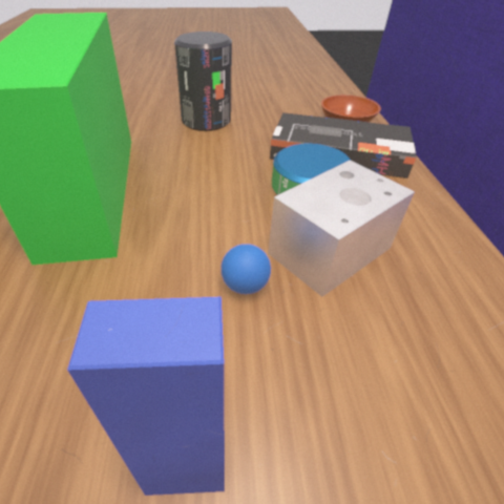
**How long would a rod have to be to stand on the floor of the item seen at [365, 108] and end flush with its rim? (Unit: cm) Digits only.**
2.2

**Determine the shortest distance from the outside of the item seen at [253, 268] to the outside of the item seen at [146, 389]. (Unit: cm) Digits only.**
10.4

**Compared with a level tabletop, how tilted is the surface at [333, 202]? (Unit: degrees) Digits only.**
0

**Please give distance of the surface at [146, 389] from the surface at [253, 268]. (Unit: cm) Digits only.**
16.6

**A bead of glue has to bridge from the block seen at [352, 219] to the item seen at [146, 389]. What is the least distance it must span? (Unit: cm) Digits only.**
13.6

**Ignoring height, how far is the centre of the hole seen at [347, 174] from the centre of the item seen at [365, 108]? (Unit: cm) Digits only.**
24.9

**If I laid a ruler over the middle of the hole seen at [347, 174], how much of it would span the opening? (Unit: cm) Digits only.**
1.3

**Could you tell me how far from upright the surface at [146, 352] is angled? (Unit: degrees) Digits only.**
90

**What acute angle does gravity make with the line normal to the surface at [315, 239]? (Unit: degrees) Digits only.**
90

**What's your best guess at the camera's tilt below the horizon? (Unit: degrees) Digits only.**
43

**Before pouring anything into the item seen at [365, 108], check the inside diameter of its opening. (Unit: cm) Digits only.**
7.6

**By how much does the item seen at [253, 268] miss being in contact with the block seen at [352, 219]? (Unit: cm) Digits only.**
2.2

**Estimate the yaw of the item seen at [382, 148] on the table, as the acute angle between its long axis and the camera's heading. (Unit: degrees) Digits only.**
80

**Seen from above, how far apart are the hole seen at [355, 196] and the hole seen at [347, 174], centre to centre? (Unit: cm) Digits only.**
3.2

